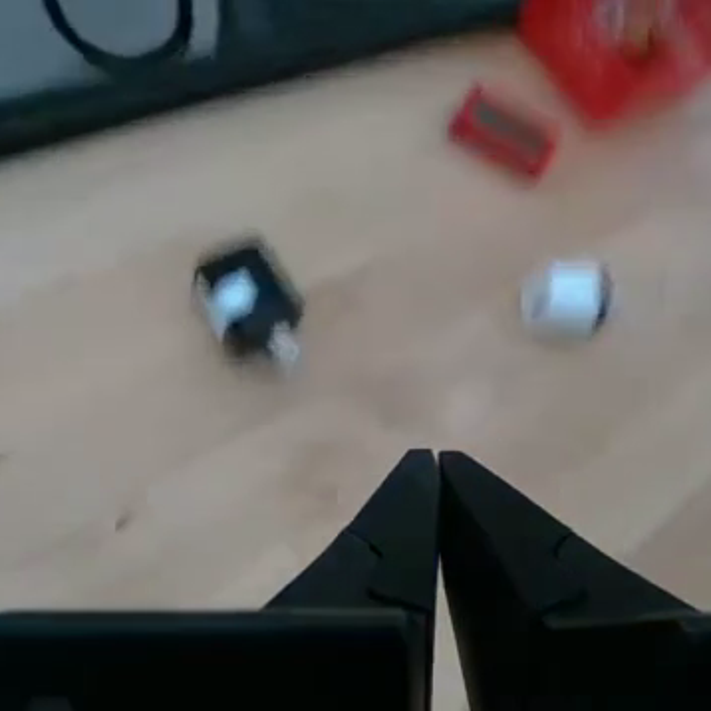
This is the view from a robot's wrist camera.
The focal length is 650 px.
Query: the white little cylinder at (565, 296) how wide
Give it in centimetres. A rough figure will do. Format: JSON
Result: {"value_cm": 4}
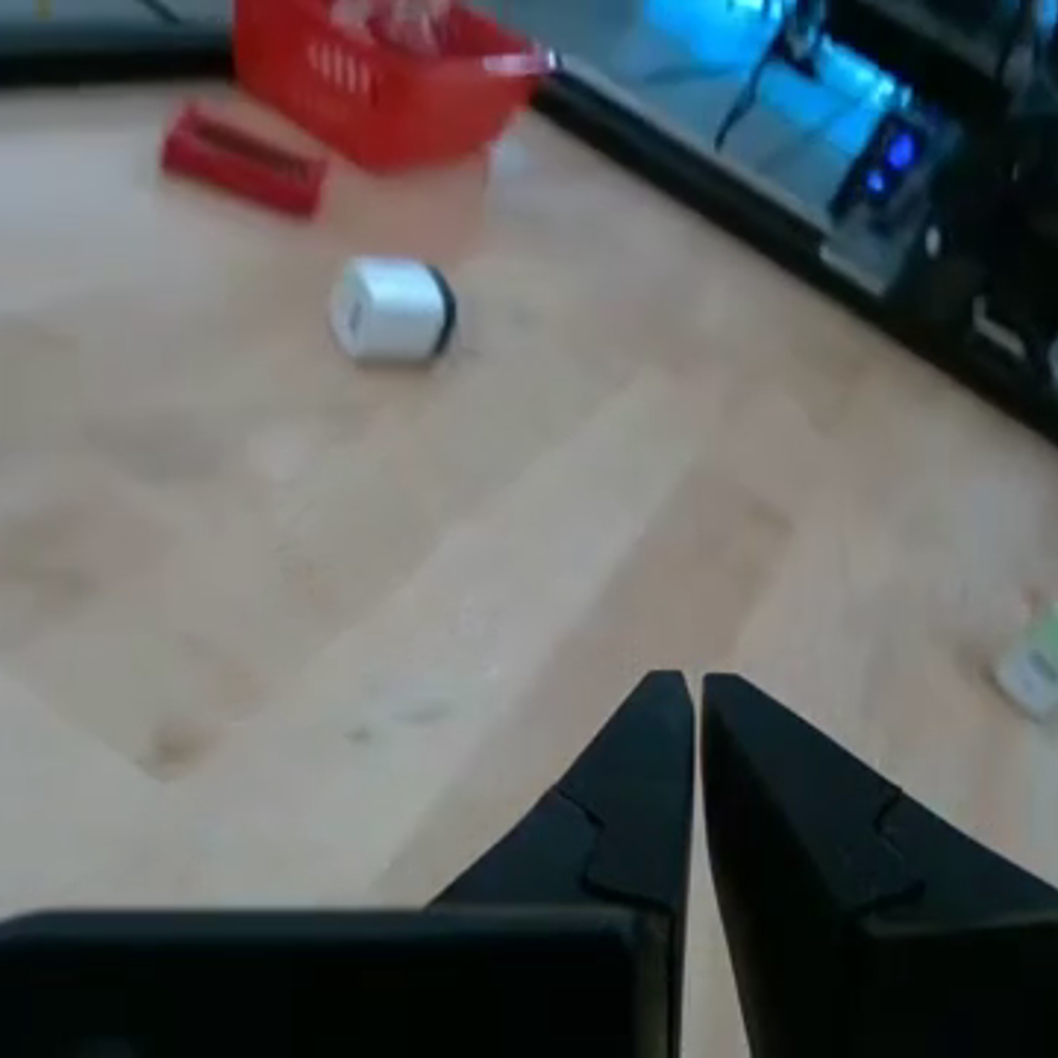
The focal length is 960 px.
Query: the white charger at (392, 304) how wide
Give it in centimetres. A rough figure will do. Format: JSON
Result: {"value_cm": 4}
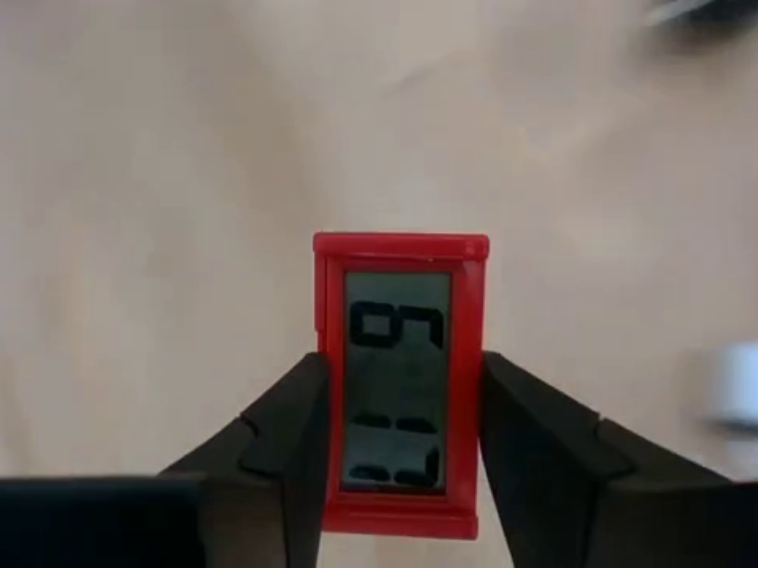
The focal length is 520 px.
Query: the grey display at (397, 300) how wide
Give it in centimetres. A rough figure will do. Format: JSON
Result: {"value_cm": 2}
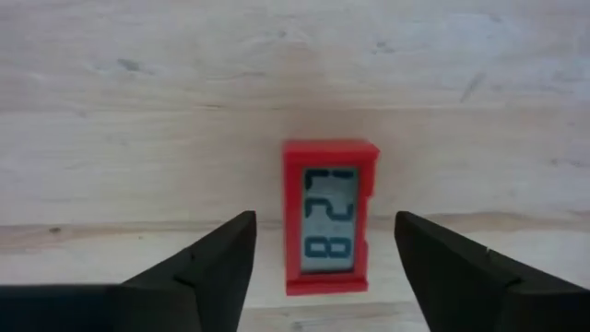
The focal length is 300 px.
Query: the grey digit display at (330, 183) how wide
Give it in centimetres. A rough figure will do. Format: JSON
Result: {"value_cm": 2}
